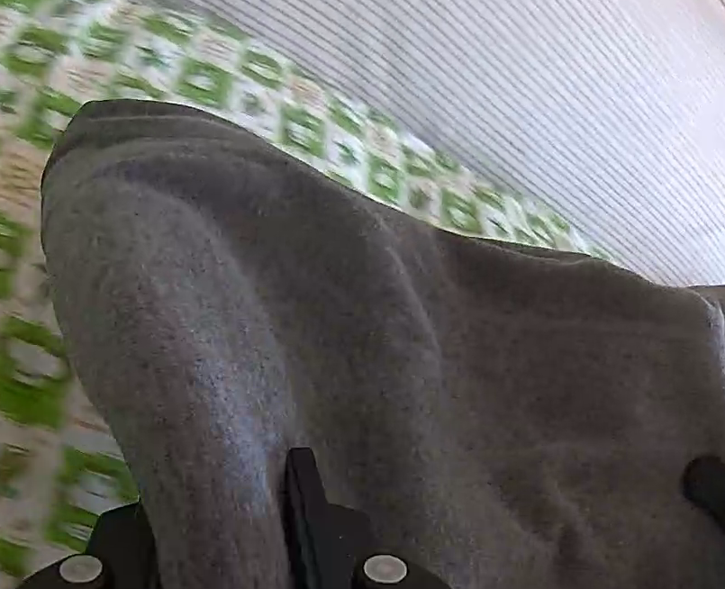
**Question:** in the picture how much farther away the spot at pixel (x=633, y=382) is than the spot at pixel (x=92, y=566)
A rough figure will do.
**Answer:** 0.15 meters.

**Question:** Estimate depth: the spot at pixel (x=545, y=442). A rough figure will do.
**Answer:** 0.19 meters.

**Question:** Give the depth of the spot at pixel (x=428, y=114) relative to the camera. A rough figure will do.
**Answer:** 0.55 meters.

